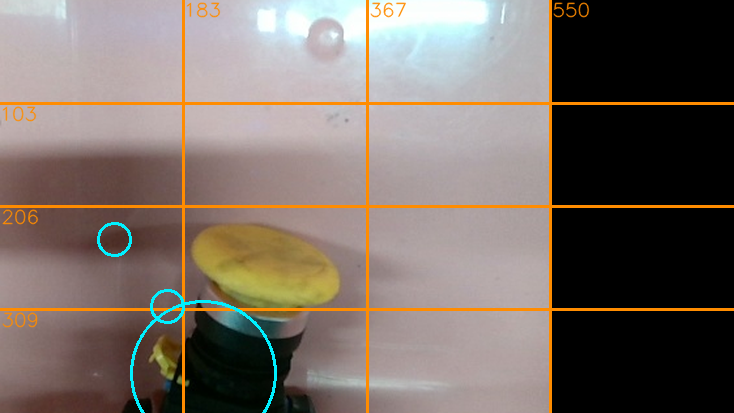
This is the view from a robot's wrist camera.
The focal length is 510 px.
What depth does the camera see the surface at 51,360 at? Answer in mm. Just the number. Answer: 155
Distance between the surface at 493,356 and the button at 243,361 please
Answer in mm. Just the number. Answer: 82
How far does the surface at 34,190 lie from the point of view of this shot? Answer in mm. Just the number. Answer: 146
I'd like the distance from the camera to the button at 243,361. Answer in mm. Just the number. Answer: 124
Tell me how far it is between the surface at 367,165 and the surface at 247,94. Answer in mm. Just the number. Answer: 39
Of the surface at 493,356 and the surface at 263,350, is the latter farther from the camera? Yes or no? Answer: No.
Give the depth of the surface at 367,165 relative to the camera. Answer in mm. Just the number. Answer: 145
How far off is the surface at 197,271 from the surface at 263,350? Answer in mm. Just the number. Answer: 38
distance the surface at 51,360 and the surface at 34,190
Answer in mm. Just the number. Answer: 55
